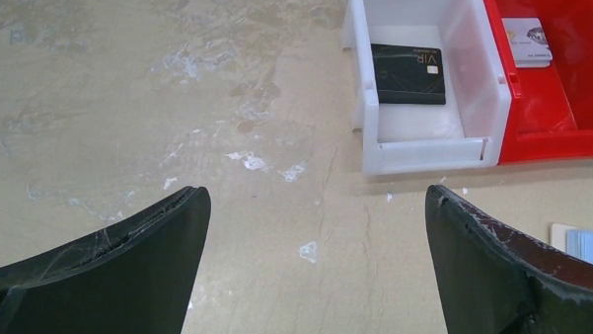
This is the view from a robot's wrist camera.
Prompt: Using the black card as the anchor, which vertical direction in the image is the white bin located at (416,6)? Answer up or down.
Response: up

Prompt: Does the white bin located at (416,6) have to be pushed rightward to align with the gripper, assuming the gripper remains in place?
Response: no

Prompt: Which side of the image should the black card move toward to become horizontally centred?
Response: left

